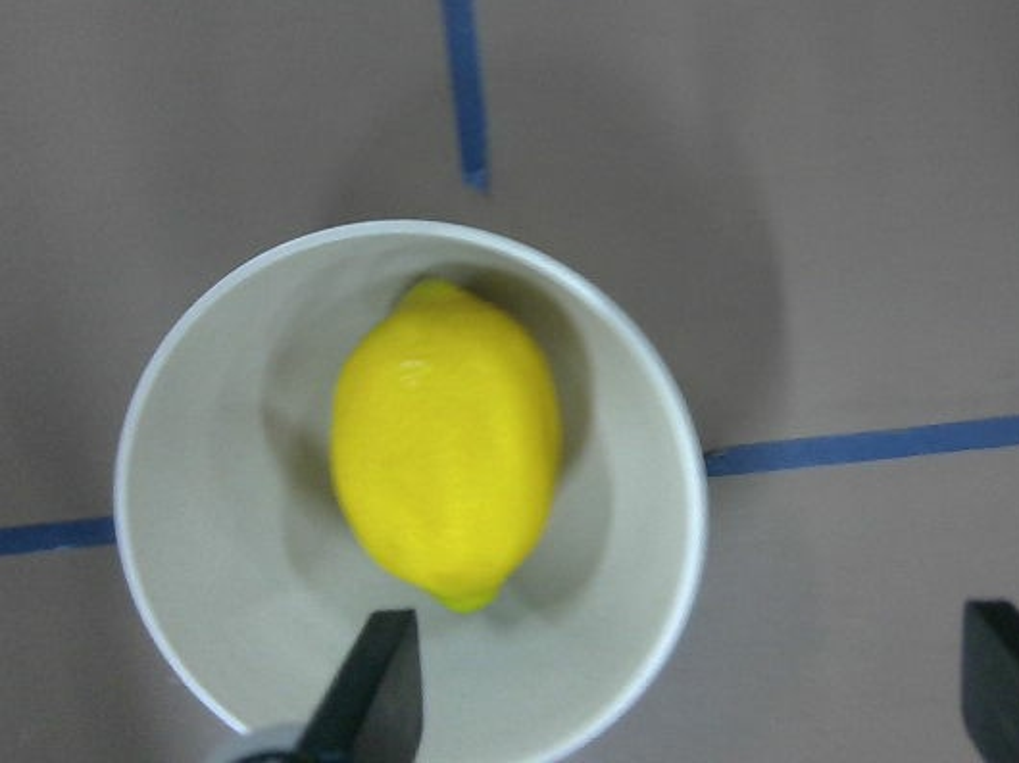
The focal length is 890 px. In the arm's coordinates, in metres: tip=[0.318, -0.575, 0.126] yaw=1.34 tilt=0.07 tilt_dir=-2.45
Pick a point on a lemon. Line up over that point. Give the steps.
Lemon: pixel (447, 412)
Going straight down, the gripper lands at: (682, 515)
Error right in the image ≈ -0.061 m
Error up in the image ≈ 0.026 m
Image right, in the arm's axes = (cos(yaw), sin(yaw)) = (cos(1.34), sin(1.34)) = (0.229, 0.973)
Image up, in the arm's axes = (-sin(yaw), cos(yaw)) = (-0.973, 0.229)
Move = error right × image right + error up × image up = -0.061 × (0.229, 0.973) + 0.026 × (-0.973, 0.229) = (-0.039, -0.053) m
Target = tip + move = (0.318, -0.575) + (-0.039, -0.053) = (0.279, -0.628) m
Distance to move = √((-0.039)² + (-0.053)²) = 0.066 m
Lined up to begin with (within 0.02 m)? 0.066 ≥ 0.02, so no
